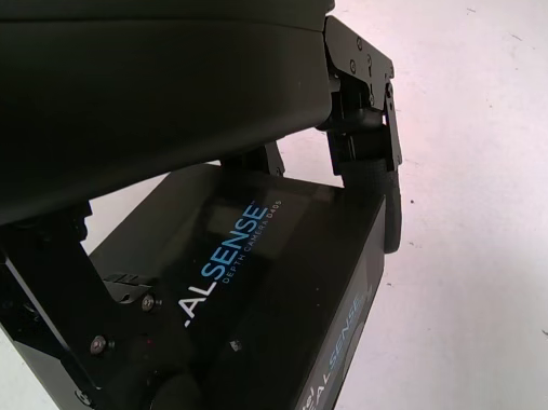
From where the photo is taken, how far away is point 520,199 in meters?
0.292

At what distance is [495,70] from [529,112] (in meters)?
0.050

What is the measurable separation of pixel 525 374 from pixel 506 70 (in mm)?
267

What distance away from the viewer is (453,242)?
262mm

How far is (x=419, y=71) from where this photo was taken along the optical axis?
0.346m

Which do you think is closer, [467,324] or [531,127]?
[467,324]

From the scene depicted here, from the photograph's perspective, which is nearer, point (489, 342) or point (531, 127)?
point (489, 342)

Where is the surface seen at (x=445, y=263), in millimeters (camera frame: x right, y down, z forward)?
(105, 36, 252)

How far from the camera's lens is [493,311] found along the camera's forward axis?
241 millimetres

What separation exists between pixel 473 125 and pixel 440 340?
18.0 centimetres

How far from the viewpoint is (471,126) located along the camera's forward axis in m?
0.322

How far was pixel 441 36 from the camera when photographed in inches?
14.95

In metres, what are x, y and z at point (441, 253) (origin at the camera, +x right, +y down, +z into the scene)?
(0.103, 0.030, 0.256)

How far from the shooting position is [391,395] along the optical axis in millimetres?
204

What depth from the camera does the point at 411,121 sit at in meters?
0.315

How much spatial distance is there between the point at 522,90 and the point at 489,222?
0.155 m

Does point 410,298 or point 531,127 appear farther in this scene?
point 531,127
